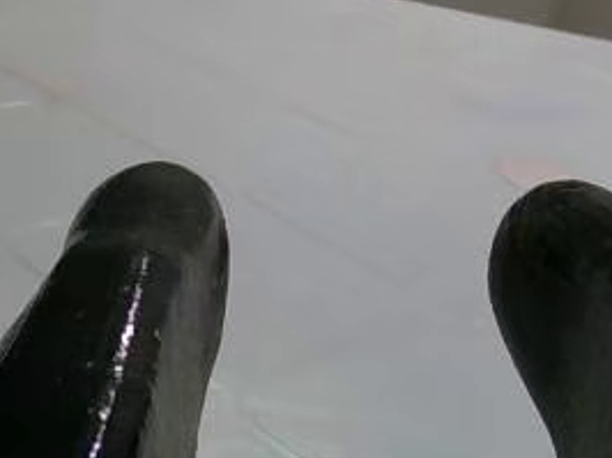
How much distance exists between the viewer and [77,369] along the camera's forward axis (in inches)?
2.58

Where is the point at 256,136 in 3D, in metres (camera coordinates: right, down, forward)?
(-0.025, -0.048, 0.481)

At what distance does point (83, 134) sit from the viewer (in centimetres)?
44.0

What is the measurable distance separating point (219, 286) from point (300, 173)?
0.351 meters

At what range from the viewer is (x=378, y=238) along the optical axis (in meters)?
0.407

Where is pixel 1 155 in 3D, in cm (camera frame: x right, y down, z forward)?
(-13.1, -3.2, 40.3)

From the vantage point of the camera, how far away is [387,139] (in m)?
0.518

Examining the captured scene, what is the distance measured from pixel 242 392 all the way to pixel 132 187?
20.4 cm

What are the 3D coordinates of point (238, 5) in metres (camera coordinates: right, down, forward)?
(-0.055, -0.184, 0.755)

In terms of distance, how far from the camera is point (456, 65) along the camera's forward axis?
2.349 feet

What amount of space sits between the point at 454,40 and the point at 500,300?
0.701 meters

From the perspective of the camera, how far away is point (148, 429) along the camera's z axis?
6.5 centimetres

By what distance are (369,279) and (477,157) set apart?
172mm

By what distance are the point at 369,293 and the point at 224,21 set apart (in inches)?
15.47

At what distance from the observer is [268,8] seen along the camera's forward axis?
0.763 metres

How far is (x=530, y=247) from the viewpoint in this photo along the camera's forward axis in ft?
0.320

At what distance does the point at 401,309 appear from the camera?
35.8 cm
